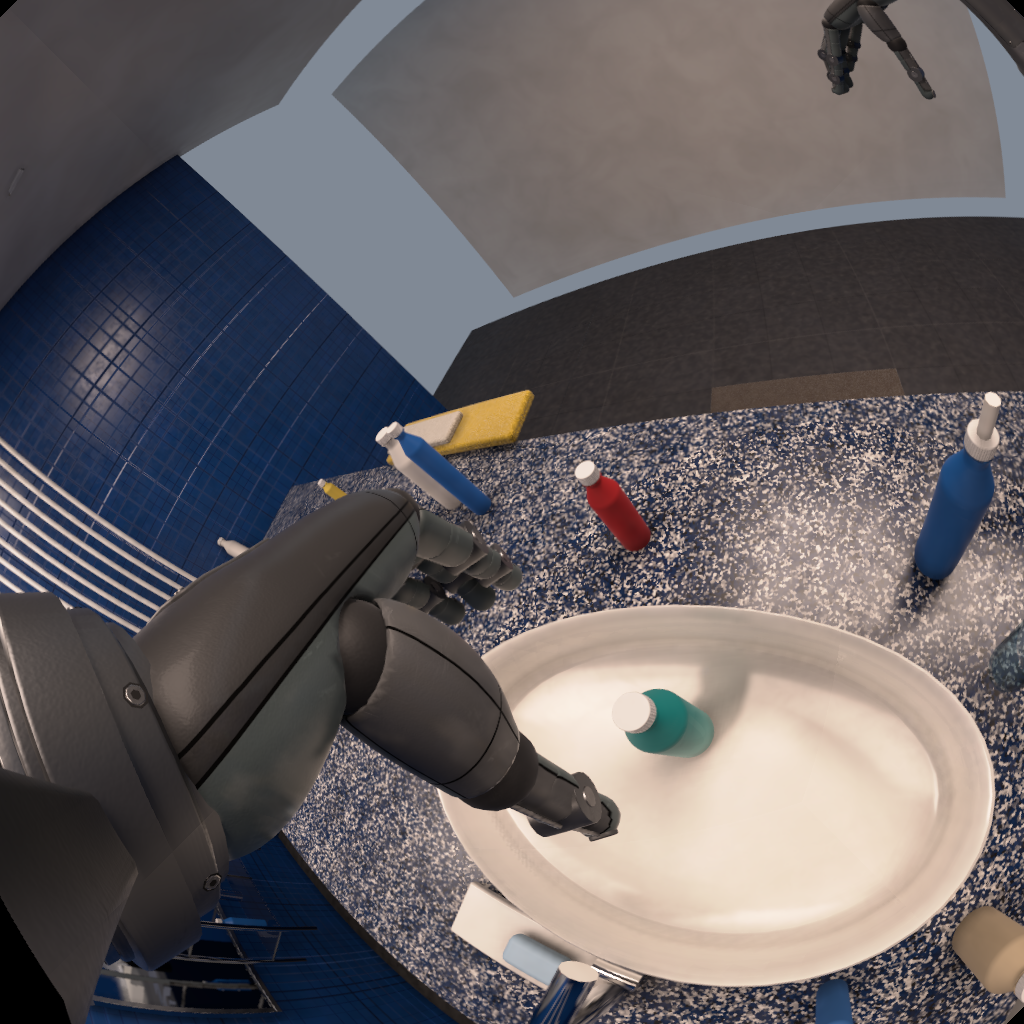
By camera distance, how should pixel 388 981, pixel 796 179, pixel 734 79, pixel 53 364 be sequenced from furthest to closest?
pixel 796 179
pixel 734 79
pixel 53 364
pixel 388 981

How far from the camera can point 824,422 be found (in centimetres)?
52.7

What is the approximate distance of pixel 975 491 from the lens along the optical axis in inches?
8.50

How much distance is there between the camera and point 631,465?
722mm

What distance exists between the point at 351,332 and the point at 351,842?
8.182 ft

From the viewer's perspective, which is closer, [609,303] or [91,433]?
[91,433]

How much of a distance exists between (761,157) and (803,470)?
301.8cm

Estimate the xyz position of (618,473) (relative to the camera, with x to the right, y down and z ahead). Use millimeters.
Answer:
(185, -67, 730)

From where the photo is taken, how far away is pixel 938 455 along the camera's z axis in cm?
38.0

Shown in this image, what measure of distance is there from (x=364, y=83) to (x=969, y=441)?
13.583 ft

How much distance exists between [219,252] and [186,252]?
0.634 ft

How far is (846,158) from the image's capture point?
1533 mm

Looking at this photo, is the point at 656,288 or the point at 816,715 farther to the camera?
the point at 656,288

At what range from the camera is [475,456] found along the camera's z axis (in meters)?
1.03

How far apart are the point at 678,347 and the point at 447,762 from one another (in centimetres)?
241.3

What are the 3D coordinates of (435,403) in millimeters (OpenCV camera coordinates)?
(-517, -733, 2808)

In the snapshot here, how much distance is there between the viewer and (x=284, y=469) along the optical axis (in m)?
2.01

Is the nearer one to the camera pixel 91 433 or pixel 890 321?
pixel 91 433

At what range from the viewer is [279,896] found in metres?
1.17

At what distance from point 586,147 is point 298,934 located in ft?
15.68

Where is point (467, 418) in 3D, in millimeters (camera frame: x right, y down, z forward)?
(-114, -240, 1080)

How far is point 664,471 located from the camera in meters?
0.67

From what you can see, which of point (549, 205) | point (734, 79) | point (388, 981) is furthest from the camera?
point (549, 205)
